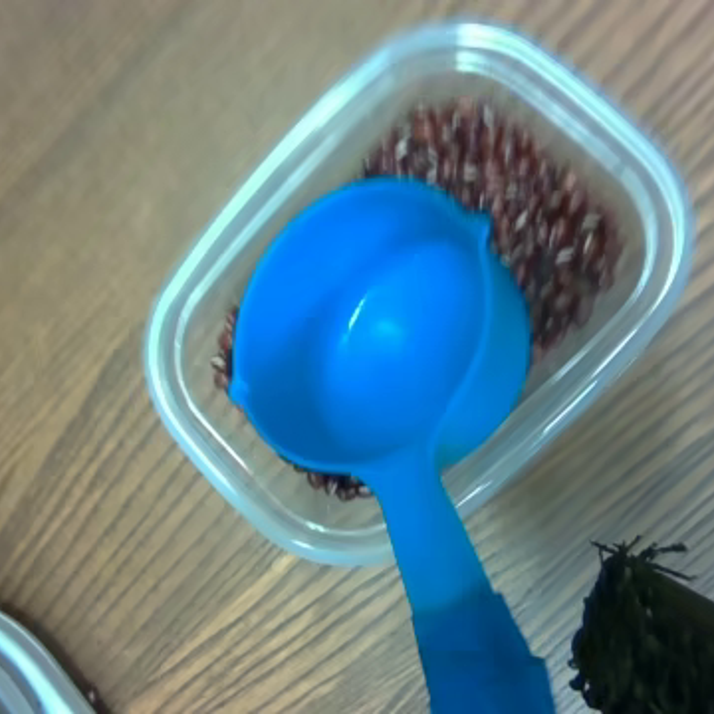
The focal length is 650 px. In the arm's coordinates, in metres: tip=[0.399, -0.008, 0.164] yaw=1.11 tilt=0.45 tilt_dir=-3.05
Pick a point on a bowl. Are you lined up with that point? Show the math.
Bowl: at (461, 58)
Where the gripper would land: (389, 421)
Gap right in the picture: about 0.026 m
Gap up in the picture: about 0.117 m
Picture right, in the arm's axes = (cos(yaw), sin(yaw)) = (cos(1.11), sin(1.11)) = (0.445, 0.896)
Picture up, in the arm's axes = (-sin(yaw), cos(yaw)) = (-0.896, 0.445)
Move = gap right * picture right + gap up * picture up = 0.026 * (0.445, 0.896) + 0.117 * (-0.896, 0.445) = (-0.093, 0.075) m
New position = tip + move = (0.399, -0.008) + (-0.093, 0.075) = (0.306, 0.067) m
Length of the move = sqrt((-0.093)^2 + 0.075^2) = 0.119 m
Lined up (within 0.02 m)? 0.119 >= 0.02, so no
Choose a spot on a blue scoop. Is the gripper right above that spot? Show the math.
Blue scoop: at (330, 405)
Where the gripper would land: (389, 421)
Gap right in the picture: about -0.012 m
Gap up in the picture: about 0.014 m
Picture right, in the arm's axes = (cos(yaw), sin(yaw)) = (cos(1.11), sin(1.11)) = (0.445, 0.896)
Picture up, in the arm's axes = (-sin(yaw), cos(yaw)) = (-0.896, 0.445)
Move = gap right * picture right + gap up * picture up = -0.012 * (0.445, 0.896) + 0.014 * (-0.896, 0.445) = (-0.018, -0.005) m
New position = tip + move = (0.399, -0.008) + (-0.018, -0.005) = (0.381, -0.013) m
Length of the move = sqrt((-0.018)^2 + (-0.005)^2) = 0.019 m
Lined up (within 0.02 m)? 0.019 < 0.02, so yes
